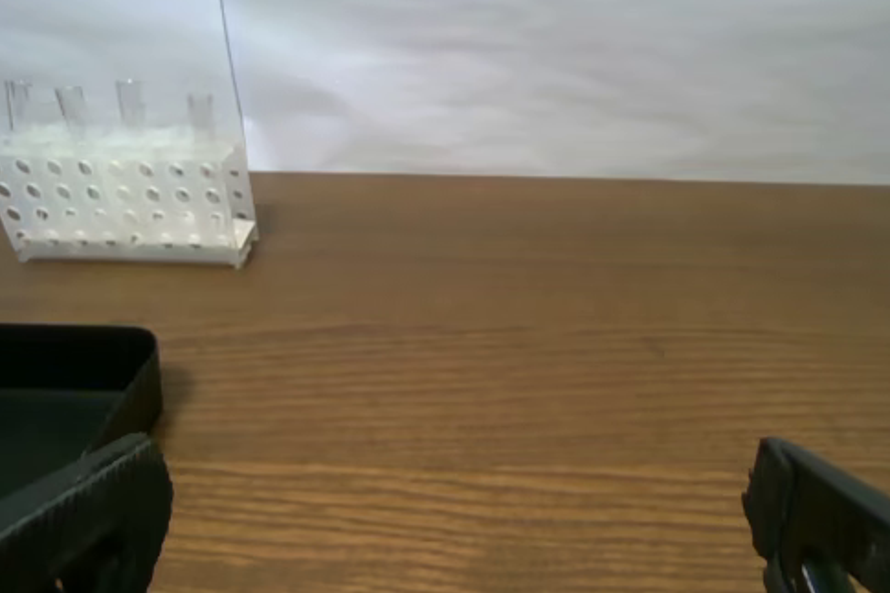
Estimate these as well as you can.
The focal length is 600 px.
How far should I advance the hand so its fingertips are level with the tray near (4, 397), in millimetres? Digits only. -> 161
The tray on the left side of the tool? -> Yes.
